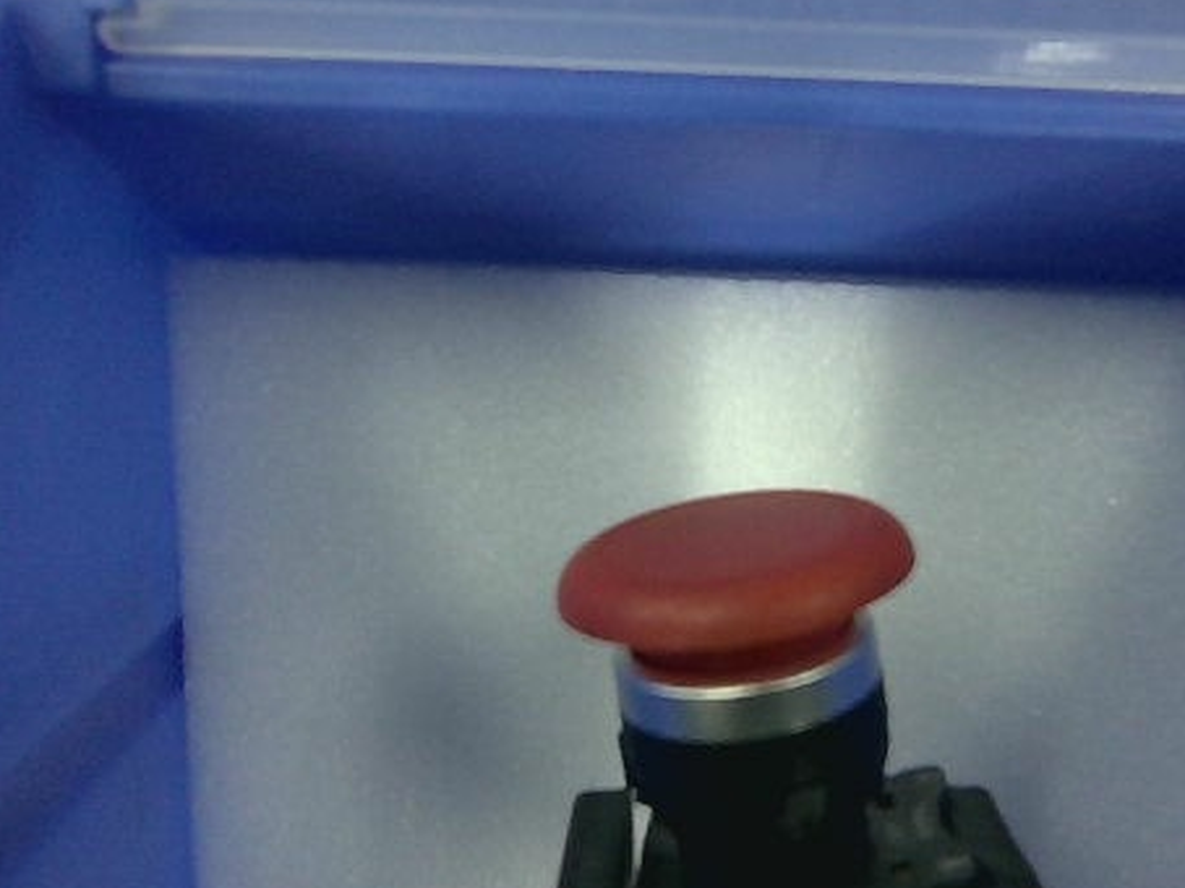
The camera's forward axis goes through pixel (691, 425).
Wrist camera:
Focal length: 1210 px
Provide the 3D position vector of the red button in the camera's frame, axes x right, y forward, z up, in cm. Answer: (0.4, 13.9, -1.9)
